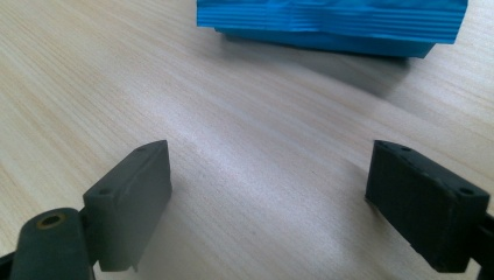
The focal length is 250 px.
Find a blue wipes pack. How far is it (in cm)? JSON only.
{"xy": [381, 27], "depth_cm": 10.5}
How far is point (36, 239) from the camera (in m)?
0.049
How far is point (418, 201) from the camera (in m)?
0.067
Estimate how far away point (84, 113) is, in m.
0.122
